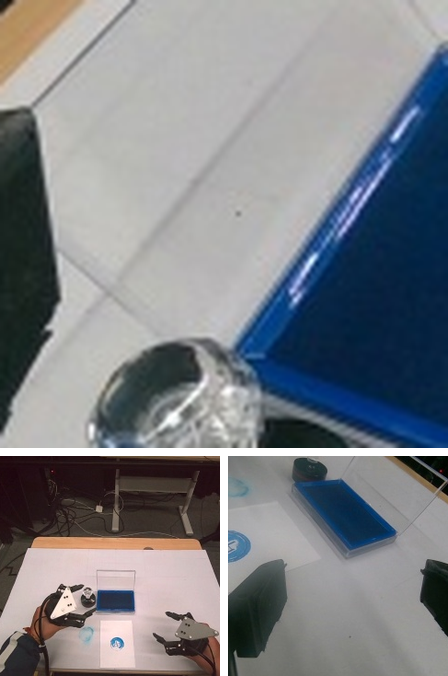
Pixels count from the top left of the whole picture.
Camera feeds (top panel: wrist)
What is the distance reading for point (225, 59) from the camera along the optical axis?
278 millimetres

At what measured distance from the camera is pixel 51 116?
0.246 metres

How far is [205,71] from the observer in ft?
0.906

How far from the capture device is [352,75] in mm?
325

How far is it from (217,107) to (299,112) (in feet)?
0.161

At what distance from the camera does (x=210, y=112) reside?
0.287 meters

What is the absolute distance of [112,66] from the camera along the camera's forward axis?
0.813 ft

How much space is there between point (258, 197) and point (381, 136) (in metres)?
0.052

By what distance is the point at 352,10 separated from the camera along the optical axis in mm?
306

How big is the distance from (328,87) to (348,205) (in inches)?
3.01

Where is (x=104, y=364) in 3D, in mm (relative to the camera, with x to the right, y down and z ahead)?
(-37, 44, 286)

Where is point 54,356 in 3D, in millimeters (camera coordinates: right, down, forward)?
(-54, 43, 298)

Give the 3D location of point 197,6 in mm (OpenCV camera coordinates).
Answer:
(-7, -63, 260)

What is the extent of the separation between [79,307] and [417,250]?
0.408 ft

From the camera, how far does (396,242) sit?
24.6cm

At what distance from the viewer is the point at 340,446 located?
203 mm

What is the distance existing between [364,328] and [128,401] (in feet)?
0.276
